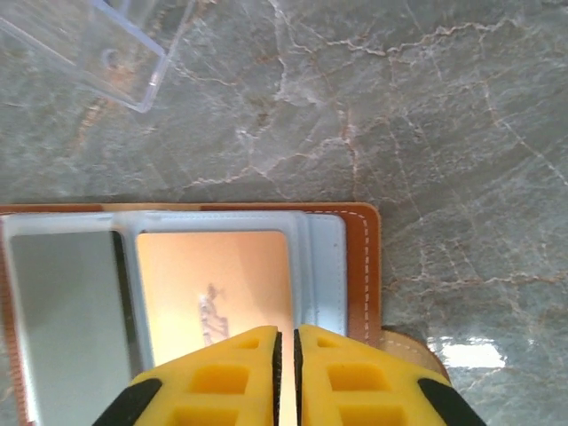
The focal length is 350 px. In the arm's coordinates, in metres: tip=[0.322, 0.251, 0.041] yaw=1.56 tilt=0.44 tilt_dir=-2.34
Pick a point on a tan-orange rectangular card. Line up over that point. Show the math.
Tan-orange rectangular card: at (213, 280)
Where the gripper would land: (304, 316)
Gap right in the image ≈ -0.030 m
Gap up in the image ≈ 0.009 m
Image right, in the arm's axes = (cos(yaw), sin(yaw)) = (cos(1.56), sin(1.56)) = (0.011, 1.000)
Image up, in the arm's axes = (-sin(yaw), cos(yaw)) = (-1.000, 0.011)
Move = gap right * image right + gap up * image up = -0.030 * (0.011, 1.000) + 0.009 * (-1.000, 0.011) = (-0.009, -0.030) m
Target = tip + move = (0.322, 0.251) + (-0.009, -0.030) = (0.313, 0.221) m
Length of the move = sqrt((-0.009)^2 + (-0.030)^2) = 0.031 m
Lined up before the move (within 0.02 m)? 0.031 >= 0.02, so no
